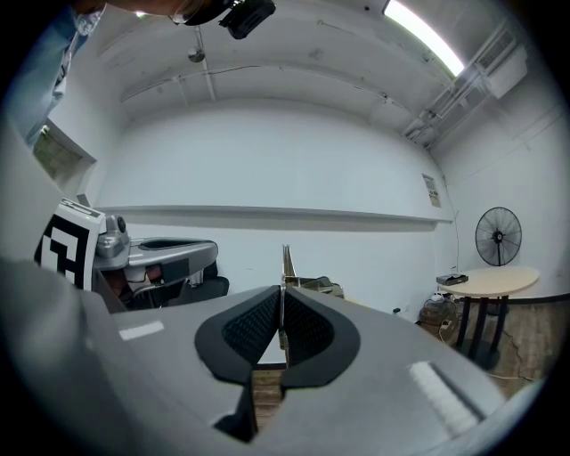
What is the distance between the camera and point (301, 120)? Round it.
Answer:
Its depth is about 143 cm.
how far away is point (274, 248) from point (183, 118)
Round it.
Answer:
~201 cm
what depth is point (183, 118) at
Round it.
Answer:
The camera is 122 cm from point (183, 118).
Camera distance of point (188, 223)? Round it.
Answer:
108 cm, roughly.
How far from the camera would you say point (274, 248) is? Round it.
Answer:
It's 111 cm away.
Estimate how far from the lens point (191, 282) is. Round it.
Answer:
I'd say 81 cm.
